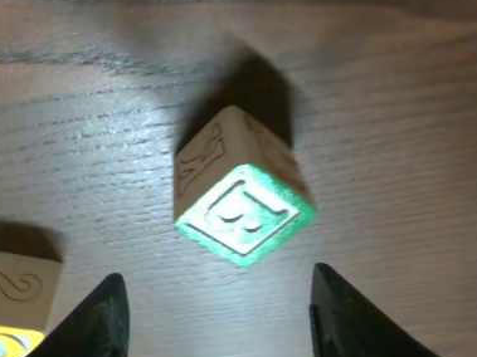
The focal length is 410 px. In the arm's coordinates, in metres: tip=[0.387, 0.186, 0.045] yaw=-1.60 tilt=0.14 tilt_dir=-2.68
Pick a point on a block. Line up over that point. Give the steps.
Block: at (243, 197)
Going straight down, the gripper lands at: (204, 240)
Error right in the picture: about 0.011 m
Error up in the picture: about 0.015 m
Picture right, in the arm's axes = (cos(yaw), sin(yaw)) = (cos(-1.60), sin(-1.60)) = (-0.029, -1.000)
Picture up, in the arm's axes = (-sin(yaw), cos(yaw)) = (1.000, -0.029)
Move = error right * picture right + error up * picture up = 0.011 * (-0.029, -1.000) + 0.015 * (1.000, -0.029) = (0.015, -0.011) m
Target = tip + move = (0.387, 0.186) + (0.015, -0.011) = (0.402, 0.175) m
Distance to move = sqrt(0.015^2 + (-0.011)^2) = 0.019 m
Lined up before the move (within 0.02 m)? 0.019 < 0.02, so yes
